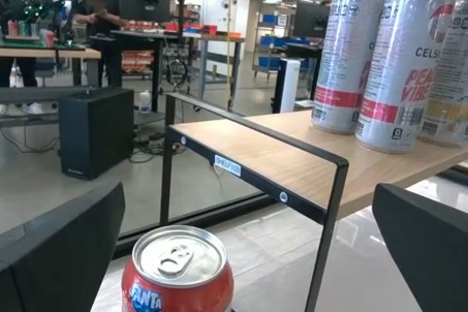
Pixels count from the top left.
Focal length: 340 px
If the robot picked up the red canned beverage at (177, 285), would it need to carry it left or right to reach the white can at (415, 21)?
right
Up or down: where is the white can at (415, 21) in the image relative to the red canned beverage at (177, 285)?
up
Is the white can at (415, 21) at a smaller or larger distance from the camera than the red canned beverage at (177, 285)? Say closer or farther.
farther
